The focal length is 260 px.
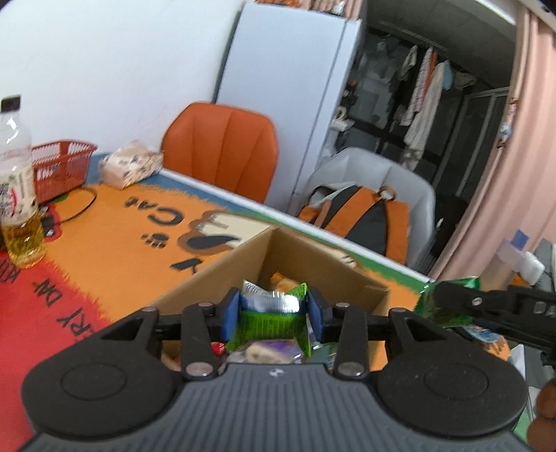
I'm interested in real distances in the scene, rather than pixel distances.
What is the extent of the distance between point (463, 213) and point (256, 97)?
58.97 inches

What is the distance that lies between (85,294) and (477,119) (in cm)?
319.9

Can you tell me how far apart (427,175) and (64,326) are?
3.522m

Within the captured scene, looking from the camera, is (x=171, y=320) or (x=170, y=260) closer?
(x=171, y=320)

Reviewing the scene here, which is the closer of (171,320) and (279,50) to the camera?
(171,320)

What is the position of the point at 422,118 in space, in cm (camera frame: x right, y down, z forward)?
(139.6, -109.0, 201.4)

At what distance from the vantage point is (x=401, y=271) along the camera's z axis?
51.6cm

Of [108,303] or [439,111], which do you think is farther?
[439,111]

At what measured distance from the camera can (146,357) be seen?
5.9 centimetres

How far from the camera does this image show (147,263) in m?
0.331

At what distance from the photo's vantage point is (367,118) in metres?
2.915

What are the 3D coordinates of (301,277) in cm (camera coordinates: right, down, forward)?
(3.1, 5.5, 30.8)

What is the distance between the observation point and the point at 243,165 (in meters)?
1.041

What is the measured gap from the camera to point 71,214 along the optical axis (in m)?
0.358

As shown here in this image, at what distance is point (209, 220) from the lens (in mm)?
475

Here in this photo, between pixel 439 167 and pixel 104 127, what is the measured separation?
3325 mm

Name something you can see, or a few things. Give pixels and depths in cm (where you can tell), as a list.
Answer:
- open brown cardboard box (215,275): 22.3 cm
- patterned tissue pack (130,167): 48.2 cm
- red plastic mesh basket (59,167)

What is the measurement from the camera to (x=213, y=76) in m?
1.014
